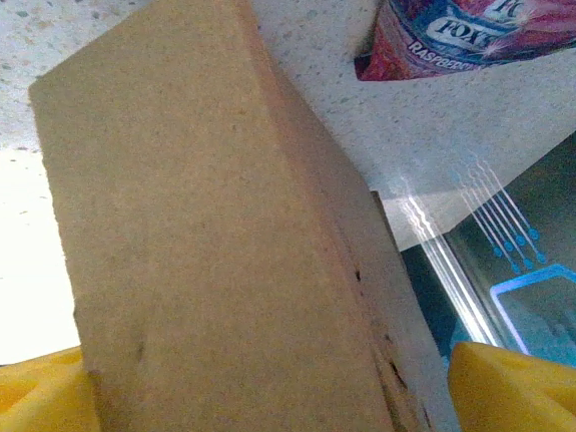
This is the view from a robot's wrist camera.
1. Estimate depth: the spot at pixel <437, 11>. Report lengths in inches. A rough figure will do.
5 in
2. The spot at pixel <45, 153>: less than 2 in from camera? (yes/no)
No
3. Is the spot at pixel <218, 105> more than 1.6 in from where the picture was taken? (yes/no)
Yes
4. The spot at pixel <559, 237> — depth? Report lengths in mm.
563 mm
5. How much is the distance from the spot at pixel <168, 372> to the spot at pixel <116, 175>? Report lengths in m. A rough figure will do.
0.04 m
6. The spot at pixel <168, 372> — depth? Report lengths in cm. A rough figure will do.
7 cm
